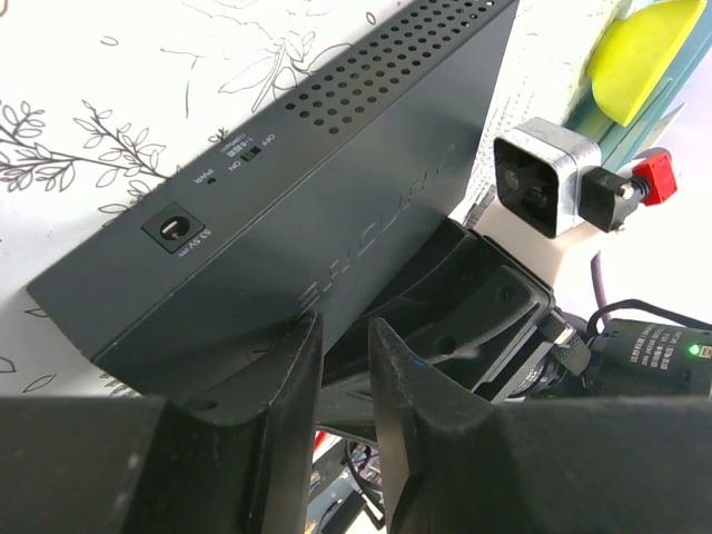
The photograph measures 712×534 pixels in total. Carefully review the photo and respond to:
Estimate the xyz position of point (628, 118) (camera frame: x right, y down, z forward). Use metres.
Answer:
(0.269, -0.146, 0.413)

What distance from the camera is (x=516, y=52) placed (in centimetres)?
24.1

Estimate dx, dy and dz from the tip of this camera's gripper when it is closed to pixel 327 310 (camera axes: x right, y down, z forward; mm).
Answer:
(-6, -3, 15)

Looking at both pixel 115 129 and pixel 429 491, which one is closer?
pixel 429 491

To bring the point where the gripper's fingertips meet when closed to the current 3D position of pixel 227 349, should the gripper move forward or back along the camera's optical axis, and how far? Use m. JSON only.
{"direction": "back", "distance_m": 0.031}

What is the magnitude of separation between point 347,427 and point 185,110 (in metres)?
0.154

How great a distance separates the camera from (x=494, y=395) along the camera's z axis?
20.0 cm

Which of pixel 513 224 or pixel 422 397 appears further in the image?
pixel 513 224

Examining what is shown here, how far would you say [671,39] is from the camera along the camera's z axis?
363 millimetres

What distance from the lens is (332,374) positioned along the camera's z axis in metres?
0.184

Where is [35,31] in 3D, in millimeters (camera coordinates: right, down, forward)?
(-48, -37, 66)

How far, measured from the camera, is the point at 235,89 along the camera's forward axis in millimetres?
102

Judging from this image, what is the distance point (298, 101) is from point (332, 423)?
139 mm

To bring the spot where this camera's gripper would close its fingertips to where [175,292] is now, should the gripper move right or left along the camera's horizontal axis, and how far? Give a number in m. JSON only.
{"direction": "left", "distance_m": 0.034}

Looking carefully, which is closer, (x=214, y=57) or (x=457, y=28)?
(x=214, y=57)

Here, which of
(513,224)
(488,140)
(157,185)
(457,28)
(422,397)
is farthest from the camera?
(488,140)

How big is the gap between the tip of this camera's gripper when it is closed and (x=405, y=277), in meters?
0.068

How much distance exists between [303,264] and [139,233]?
0.151 ft

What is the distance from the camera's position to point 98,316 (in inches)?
3.36

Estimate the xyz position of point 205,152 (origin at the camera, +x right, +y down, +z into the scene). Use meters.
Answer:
(-0.034, -0.029, 0.105)

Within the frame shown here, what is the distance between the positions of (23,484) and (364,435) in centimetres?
18.7

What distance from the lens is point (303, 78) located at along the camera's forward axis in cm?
11.9

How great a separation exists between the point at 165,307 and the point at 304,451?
0.041 m

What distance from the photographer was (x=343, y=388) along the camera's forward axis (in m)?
0.184

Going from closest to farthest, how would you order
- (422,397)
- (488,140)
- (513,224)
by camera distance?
(422,397) < (513,224) < (488,140)

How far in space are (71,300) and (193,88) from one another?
0.051 meters

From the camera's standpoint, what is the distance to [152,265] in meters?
0.091
